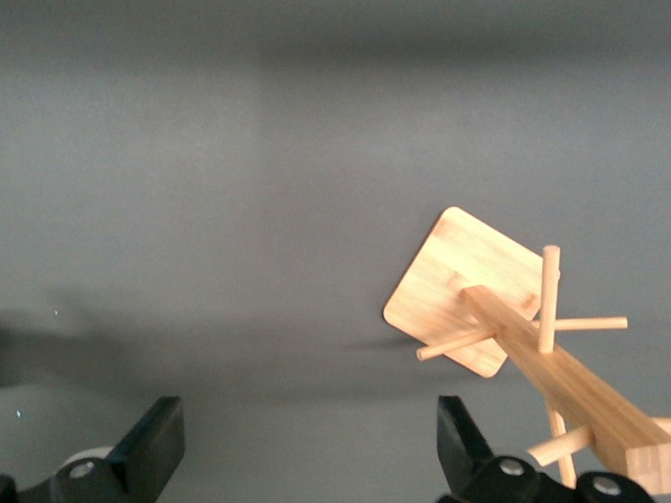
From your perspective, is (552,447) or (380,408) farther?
(380,408)

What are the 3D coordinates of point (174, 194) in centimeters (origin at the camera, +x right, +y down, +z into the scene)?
(-20.1, -7.1, 53.7)

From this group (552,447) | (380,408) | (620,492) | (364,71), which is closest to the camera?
(620,492)

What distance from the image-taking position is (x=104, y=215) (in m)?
0.544

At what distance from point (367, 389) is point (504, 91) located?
39.8cm

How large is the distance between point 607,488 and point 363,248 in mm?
445

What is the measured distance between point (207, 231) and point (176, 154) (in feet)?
0.334

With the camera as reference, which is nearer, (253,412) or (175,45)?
(175,45)

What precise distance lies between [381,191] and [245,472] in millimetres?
413

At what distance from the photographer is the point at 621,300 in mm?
529

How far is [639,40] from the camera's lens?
49.6 centimetres

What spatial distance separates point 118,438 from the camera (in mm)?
577

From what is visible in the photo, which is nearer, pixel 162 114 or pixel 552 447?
pixel 552 447

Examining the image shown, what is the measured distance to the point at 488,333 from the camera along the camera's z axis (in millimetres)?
399

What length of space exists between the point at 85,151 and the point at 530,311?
1.911 feet

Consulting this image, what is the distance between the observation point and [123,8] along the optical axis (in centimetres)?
51.6

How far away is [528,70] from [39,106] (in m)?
0.593

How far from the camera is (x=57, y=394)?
0.573 meters

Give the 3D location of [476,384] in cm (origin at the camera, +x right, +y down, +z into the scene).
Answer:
(17.9, 16.9, 54.8)

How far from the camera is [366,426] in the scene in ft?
1.837

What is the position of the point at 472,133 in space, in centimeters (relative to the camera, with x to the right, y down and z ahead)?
(16.1, -13.9, 51.5)

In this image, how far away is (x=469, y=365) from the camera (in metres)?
0.541

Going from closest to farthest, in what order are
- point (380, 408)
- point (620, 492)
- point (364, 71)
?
1. point (620, 492)
2. point (364, 71)
3. point (380, 408)
